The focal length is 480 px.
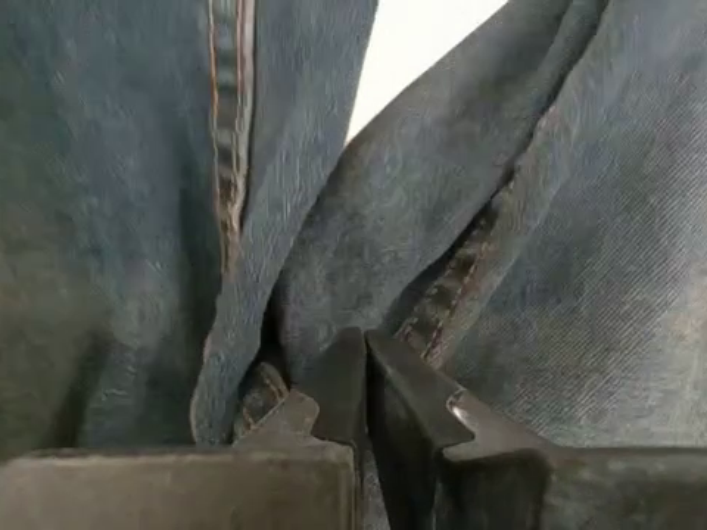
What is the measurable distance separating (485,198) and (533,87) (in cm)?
3.0

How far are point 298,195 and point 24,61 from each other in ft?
0.23

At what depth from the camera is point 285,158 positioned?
104 mm

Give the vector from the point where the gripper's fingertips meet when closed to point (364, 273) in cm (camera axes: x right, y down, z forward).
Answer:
(0.1, -1.8, 0.1)

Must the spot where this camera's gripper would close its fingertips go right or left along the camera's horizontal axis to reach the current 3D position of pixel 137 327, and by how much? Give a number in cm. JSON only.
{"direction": "left", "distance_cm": 5.2}

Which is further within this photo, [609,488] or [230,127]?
[230,127]

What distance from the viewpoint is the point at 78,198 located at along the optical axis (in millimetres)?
105

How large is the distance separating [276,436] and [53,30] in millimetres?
103

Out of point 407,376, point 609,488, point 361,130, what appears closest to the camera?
point 609,488

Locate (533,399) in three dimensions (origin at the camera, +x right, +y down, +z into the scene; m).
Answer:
(0.043, 0.032, 0.118)

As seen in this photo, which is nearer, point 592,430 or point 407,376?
point 407,376

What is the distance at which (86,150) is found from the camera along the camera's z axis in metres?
0.10

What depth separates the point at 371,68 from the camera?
0.11 metres

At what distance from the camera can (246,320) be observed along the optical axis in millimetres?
104

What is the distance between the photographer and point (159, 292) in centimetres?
10.7

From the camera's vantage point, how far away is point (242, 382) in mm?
109

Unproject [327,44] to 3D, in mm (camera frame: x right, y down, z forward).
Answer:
(-6, -49, 106)

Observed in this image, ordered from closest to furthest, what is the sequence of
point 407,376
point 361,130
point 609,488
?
point 609,488 → point 407,376 → point 361,130

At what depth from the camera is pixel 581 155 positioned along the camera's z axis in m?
0.12

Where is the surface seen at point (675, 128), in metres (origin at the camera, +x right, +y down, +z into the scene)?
(0.079, -0.034, 0.124)

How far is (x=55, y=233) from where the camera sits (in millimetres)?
104

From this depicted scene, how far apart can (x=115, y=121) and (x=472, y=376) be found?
0.10 meters

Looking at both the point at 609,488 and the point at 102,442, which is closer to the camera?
the point at 609,488

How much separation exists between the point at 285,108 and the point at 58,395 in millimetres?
83

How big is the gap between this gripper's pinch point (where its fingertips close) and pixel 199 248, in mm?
45

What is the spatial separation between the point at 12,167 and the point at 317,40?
0.244 ft
